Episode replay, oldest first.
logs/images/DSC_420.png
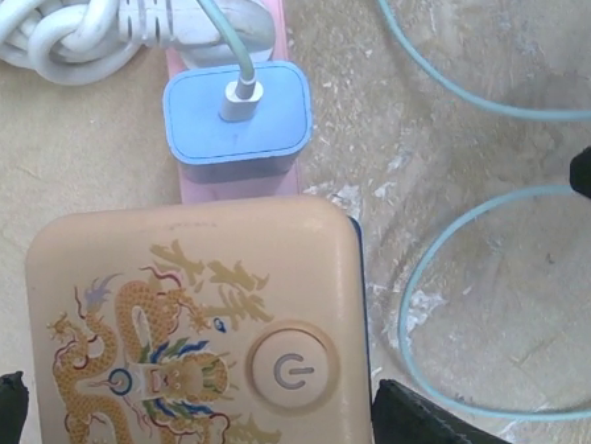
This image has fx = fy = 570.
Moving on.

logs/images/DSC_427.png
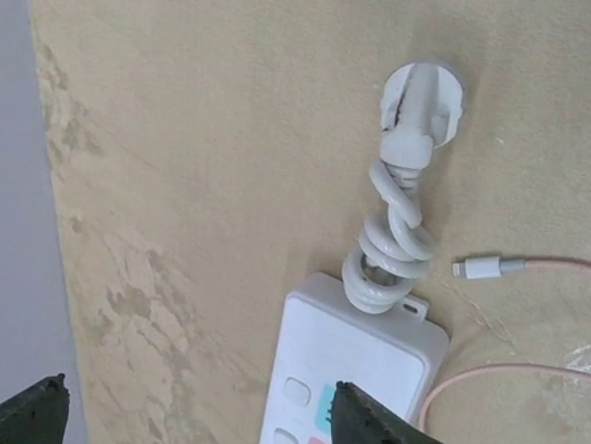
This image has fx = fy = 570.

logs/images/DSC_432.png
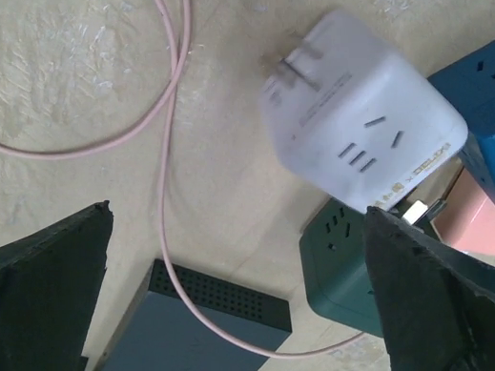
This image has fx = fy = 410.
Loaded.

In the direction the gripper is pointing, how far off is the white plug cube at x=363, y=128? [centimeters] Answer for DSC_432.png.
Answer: 2.1
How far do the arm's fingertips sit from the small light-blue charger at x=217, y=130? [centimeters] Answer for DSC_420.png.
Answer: 7.4
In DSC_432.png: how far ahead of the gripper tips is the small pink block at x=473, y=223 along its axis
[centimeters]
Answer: 3.4
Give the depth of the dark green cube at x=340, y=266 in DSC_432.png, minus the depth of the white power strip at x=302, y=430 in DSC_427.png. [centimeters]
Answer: -12.4
